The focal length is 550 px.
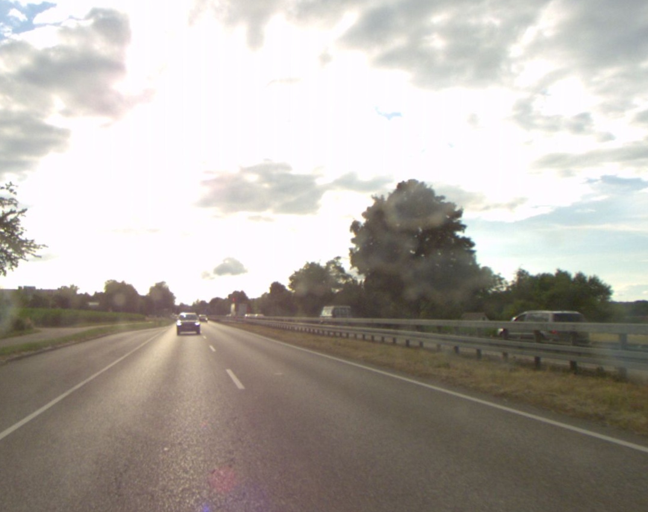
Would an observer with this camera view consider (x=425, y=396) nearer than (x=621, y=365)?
Yes

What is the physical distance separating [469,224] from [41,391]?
157 ft

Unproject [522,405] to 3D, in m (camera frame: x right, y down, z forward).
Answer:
(2.98, 2.40, 9.47)

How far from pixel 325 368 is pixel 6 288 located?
108ft

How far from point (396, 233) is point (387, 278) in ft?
13.2

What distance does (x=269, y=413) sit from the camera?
28.9 ft

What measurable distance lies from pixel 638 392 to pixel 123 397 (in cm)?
951

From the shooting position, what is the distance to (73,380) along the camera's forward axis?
42.3 ft

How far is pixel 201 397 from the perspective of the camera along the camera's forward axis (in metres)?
10.3

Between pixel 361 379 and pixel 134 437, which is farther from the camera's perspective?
pixel 361 379

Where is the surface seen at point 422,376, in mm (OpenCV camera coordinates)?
(2094, 2779, 13294)

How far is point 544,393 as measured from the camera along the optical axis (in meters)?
10.7

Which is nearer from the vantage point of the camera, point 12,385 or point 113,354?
point 12,385

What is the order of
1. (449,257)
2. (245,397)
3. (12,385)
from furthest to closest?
1. (449,257)
2. (12,385)
3. (245,397)

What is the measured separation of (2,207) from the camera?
2923cm

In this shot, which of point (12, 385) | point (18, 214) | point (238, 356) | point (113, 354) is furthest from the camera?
point (18, 214)

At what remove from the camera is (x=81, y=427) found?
24.5ft

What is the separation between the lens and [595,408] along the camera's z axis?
30.1 feet

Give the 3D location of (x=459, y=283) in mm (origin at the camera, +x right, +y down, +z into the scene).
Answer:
(10545, 2550, 49883)

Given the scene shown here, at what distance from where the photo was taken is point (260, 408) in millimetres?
9223

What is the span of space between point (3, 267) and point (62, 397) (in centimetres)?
2401

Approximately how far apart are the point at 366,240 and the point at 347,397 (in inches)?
1729

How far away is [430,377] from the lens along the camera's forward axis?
13042 mm
